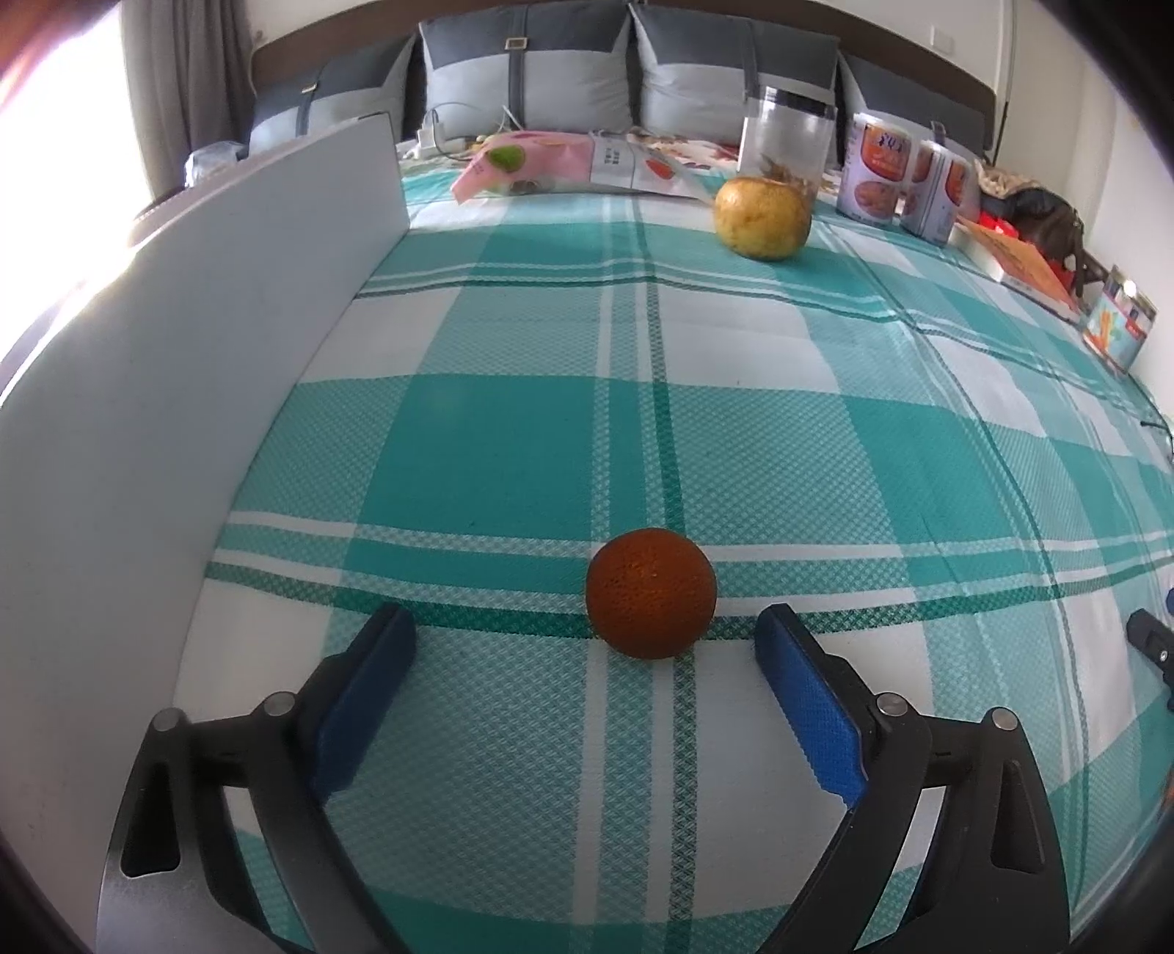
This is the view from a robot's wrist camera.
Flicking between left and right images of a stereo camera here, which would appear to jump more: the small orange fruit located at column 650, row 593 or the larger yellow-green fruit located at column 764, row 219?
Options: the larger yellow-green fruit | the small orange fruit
the small orange fruit
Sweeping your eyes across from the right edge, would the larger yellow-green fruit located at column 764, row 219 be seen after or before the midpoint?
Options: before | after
before
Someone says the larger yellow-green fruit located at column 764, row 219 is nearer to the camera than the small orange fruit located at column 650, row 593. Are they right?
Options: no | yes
no
